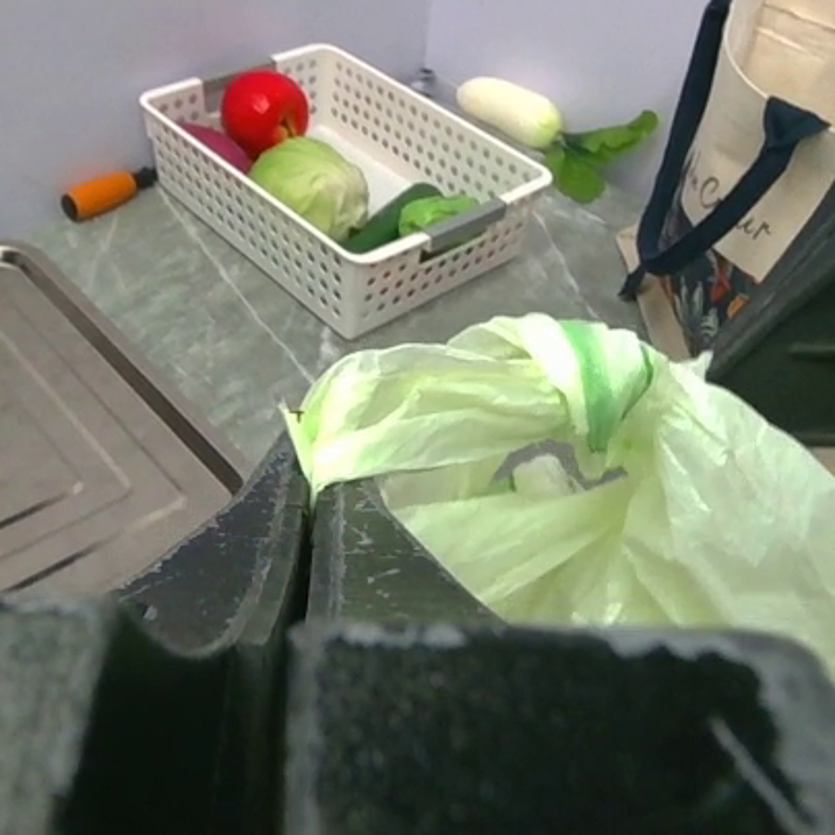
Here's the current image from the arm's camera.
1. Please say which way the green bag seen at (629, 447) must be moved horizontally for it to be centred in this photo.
Left
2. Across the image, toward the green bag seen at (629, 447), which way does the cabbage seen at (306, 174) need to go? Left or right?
Right
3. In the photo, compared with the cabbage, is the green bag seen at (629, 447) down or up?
Down
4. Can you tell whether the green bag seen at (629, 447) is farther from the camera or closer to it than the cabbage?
Closer
